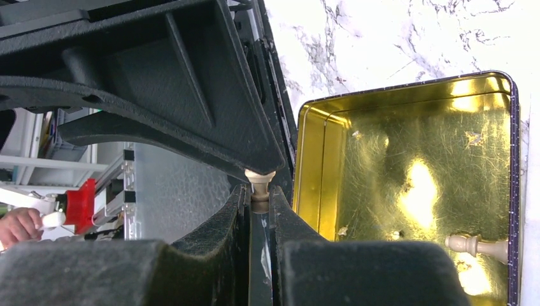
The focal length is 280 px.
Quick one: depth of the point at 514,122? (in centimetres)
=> about 16.6 centimetres
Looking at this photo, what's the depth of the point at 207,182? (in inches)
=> about 18.8 inches
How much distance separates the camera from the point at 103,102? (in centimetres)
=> about 10.9 centimetres
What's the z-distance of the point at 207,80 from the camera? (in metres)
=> about 0.125 metres
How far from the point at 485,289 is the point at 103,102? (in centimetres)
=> about 27.2 centimetres
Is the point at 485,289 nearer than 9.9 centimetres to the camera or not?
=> nope
